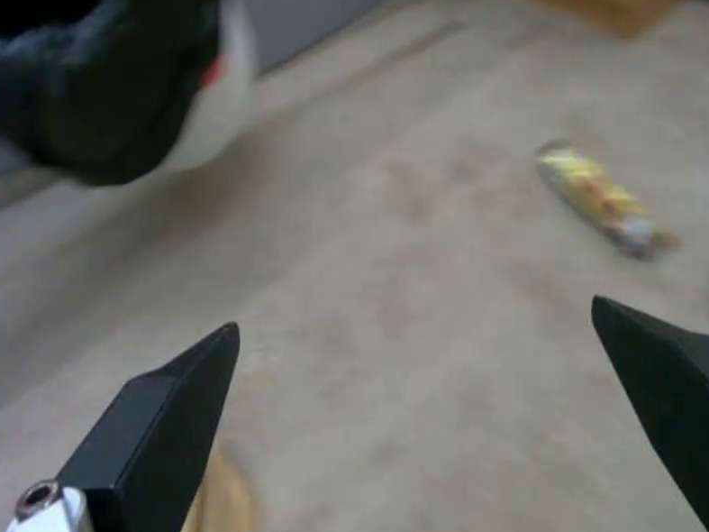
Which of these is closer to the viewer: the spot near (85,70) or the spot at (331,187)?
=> the spot near (85,70)
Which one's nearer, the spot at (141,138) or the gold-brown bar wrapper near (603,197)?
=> the spot at (141,138)
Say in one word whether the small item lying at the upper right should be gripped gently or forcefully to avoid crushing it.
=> Gently
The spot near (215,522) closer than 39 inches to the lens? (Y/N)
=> Y
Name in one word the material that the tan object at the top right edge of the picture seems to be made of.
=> Wood
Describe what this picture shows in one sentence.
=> Two dark gripper fingers are open above a blurry, mottled grey-beige surface, with a small yellowish item at the upper right, a dark object with a white part at the upper left, and tan objects partly visible at the edges.
